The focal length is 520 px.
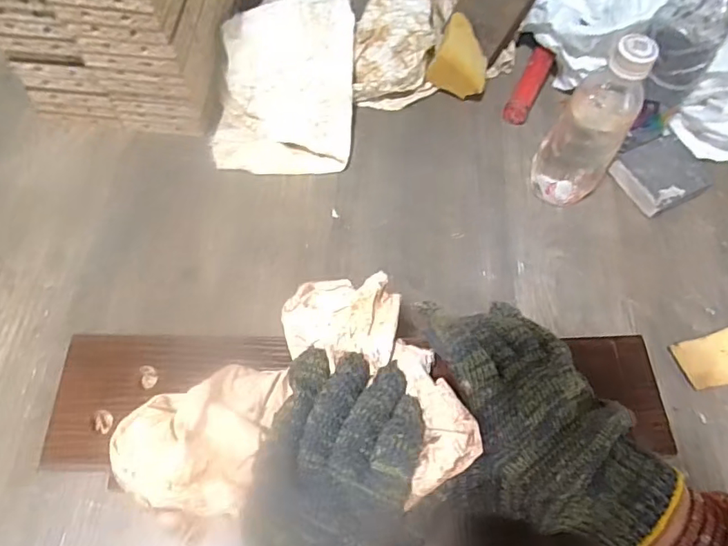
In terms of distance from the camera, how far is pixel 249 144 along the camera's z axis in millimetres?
540

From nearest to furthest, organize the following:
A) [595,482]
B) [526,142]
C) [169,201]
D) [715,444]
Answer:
1. [595,482]
2. [715,444]
3. [169,201]
4. [526,142]

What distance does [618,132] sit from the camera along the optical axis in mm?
448

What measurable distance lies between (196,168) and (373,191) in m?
0.177

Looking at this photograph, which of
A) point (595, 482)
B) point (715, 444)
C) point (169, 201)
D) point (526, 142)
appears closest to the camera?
point (595, 482)

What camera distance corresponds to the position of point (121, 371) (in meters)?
0.333

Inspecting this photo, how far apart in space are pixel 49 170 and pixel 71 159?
23mm

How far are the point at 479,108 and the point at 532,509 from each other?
443 mm

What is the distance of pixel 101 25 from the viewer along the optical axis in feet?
1.403

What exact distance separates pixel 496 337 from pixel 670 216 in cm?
33.0

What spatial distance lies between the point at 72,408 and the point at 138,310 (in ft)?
0.491

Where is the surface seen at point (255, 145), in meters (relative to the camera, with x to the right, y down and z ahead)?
(-0.110, -0.129, 0.538)

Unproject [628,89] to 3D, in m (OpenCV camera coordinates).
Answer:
(0.211, -0.146, 0.422)

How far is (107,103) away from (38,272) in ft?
0.573

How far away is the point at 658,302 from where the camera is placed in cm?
48.5

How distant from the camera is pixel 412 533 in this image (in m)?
0.278

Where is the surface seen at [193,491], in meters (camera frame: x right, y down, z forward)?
(-0.092, 0.118, 0.279)

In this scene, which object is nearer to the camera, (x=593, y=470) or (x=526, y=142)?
(x=593, y=470)

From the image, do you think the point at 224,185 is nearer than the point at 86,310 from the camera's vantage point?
No

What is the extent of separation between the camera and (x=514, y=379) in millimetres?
287

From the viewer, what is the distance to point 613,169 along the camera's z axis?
1.800ft

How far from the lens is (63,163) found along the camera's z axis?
1.717ft
